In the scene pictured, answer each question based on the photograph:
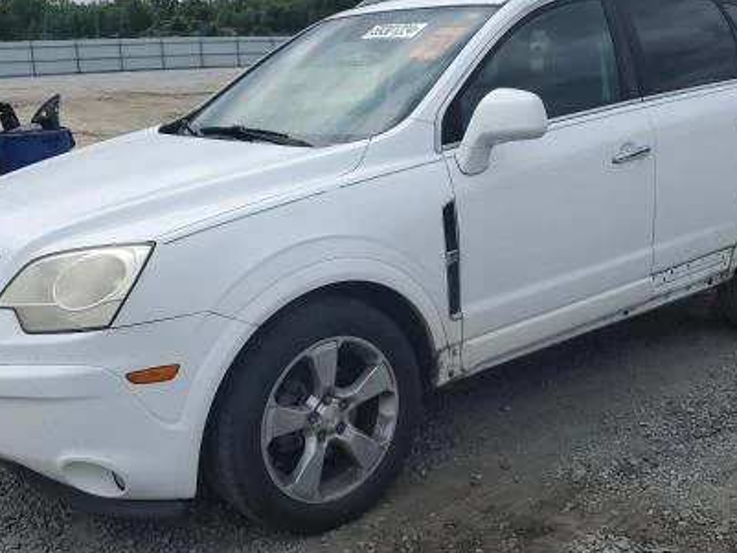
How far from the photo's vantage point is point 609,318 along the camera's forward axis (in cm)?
429

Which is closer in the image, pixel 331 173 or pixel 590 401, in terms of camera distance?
pixel 331 173

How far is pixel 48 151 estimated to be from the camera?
7.73 metres

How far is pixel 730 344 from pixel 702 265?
0.64 meters

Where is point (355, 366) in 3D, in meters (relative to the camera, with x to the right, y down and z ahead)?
(-0.04, 0.31, 3.48)

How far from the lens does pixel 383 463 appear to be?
352 cm

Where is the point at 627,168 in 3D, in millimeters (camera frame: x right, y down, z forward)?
(1076, -450, 4177)

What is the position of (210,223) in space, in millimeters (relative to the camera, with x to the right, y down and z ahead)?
(-479, -162, 3092)

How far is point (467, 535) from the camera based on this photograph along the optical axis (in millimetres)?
3373

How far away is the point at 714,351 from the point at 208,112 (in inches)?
107

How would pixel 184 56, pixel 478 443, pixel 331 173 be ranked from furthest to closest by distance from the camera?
pixel 184 56 > pixel 478 443 > pixel 331 173

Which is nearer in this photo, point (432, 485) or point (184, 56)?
point (432, 485)

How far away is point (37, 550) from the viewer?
3.43 metres

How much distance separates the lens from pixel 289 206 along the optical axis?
3.24m

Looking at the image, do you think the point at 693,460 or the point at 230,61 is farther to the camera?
the point at 230,61

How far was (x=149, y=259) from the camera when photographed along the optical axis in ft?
9.77

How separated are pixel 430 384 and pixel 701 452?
111 cm

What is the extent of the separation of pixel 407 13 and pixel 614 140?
1.05 m

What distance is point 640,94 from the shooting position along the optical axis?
4.34 m

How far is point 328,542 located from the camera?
11.1ft

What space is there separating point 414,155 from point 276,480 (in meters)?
1.22

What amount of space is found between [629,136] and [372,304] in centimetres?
145

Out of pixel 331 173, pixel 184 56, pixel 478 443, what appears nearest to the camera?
pixel 331 173
